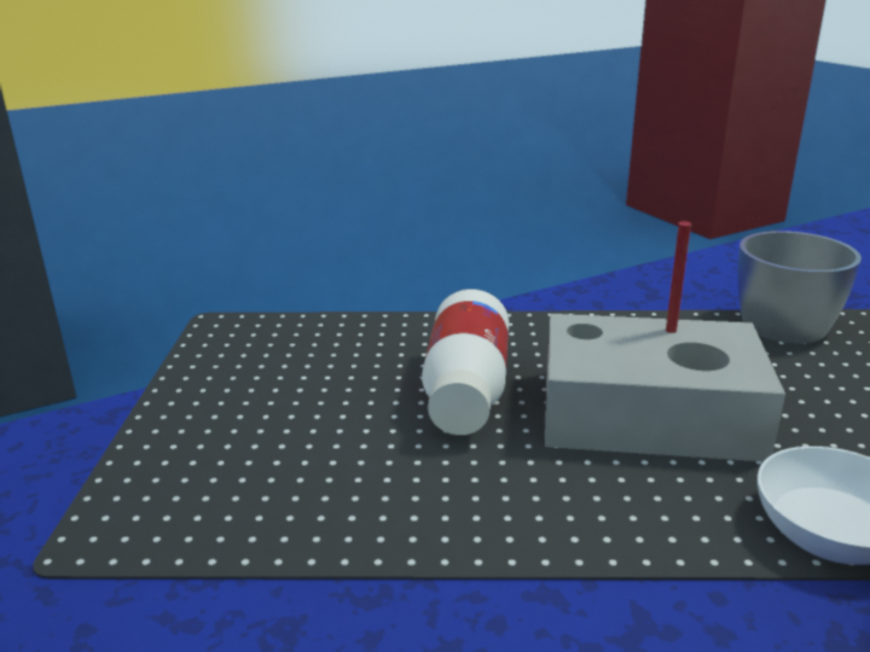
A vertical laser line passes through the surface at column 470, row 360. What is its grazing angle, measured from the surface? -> 62°
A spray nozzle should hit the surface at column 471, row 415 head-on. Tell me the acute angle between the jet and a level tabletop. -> 0°
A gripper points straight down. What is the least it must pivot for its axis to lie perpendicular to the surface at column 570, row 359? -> 0°
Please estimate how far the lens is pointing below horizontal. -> 26°
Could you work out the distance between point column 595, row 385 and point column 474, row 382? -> 6 cm
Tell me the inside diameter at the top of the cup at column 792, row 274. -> 6 cm
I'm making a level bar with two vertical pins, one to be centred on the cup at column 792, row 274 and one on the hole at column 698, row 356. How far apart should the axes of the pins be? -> 14 cm
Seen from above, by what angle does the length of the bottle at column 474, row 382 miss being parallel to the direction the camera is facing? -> 7°
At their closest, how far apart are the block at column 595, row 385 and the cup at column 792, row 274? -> 6 cm
